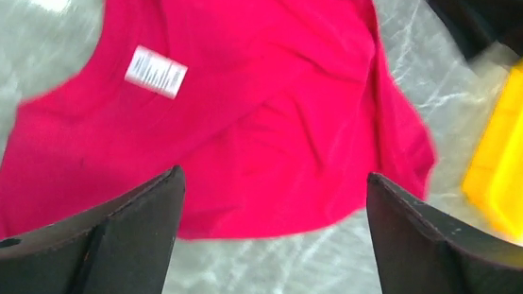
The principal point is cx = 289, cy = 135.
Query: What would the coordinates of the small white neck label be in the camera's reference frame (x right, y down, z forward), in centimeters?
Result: (-11.4, -5.3, 30.4)
